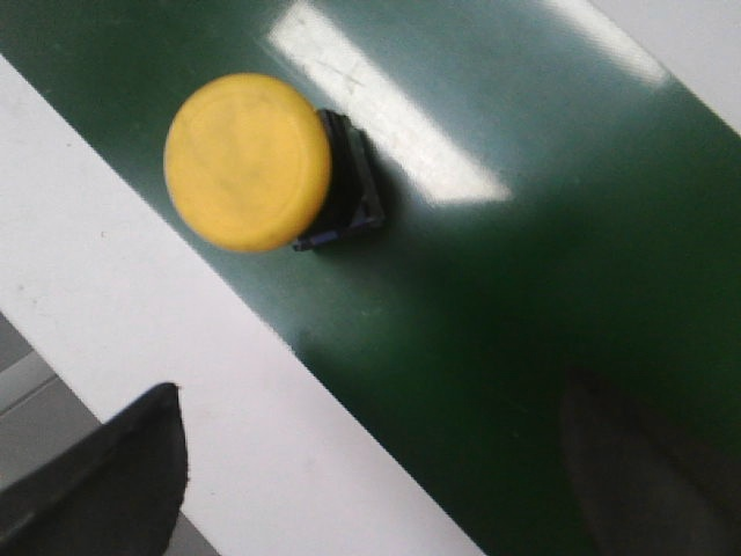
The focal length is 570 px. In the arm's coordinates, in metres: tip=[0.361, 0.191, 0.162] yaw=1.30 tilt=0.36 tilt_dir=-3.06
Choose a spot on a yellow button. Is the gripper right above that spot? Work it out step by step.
Yellow button: at (248, 161)
Where the gripper would land: (409, 352)
Error right in the image ≈ -0.030 m
Error up in the image ≈ 0.054 m
Image right, in the arm's axes = (cos(yaw), sin(yaw)) = (cos(1.30), sin(1.30)) = (0.267, 0.964)
Image up, in the arm's axes = (-sin(yaw), cos(yaw)) = (-0.964, 0.267)
Move = error right × image right + error up × image up = -0.030 × (0.267, 0.964) + 0.054 × (-0.964, 0.267) = (-0.060, -0.015) m
Goal = tip + move = (0.361, 0.191) + (-0.060, -0.015) = (0.301, 0.176) m
Distance to move = √((-0.060)² + (-0.015)²) = 0.062 m
Lined up (within 0.02 m)? 0.062 ≥ 0.02, so no
